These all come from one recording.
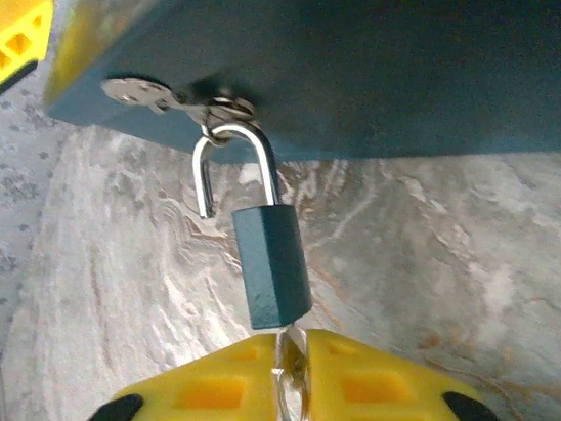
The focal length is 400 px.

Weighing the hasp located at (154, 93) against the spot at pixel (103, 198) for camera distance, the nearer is the hasp located at (154, 93).
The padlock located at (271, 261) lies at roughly 3.2 in from the camera.
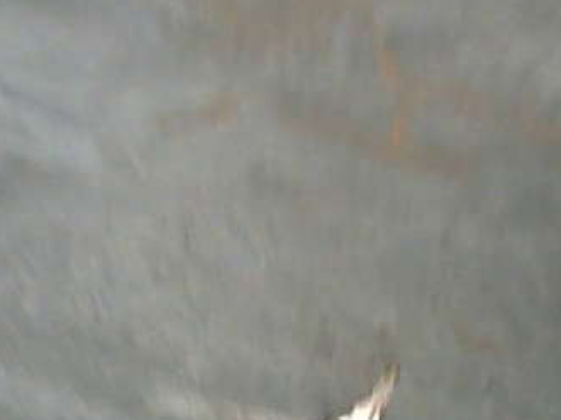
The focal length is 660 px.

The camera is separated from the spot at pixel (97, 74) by 7.3 in.
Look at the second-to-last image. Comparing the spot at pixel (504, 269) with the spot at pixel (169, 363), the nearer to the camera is the spot at pixel (504, 269).
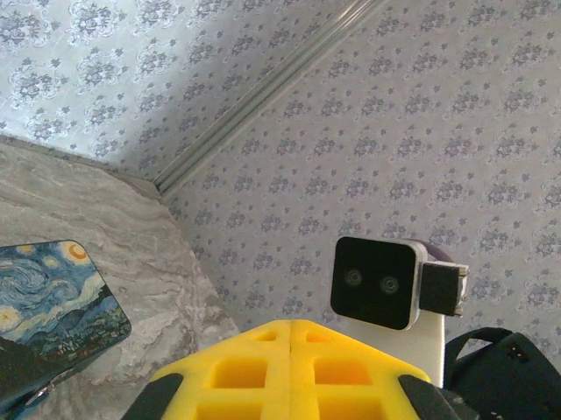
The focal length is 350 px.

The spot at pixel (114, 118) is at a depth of 24.4 in.
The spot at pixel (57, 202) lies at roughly 20.2 in from the camera.
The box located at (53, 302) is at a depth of 12.6 in.
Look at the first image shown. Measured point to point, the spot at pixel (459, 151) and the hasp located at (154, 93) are 2.9 in apart.
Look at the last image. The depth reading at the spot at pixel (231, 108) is 31.1 in.
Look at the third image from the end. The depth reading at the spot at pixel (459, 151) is 3.7 in.
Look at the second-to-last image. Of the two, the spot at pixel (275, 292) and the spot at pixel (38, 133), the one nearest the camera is the spot at pixel (275, 292).
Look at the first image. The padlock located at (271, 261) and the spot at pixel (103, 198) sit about 11.7 in from each other.
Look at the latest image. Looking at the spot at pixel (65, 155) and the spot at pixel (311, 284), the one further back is the spot at pixel (311, 284).
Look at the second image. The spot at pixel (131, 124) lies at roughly 7.2 in from the camera.
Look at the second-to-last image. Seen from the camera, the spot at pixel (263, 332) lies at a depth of 6.7 in.
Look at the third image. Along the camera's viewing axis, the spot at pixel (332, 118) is 29.3 in out.
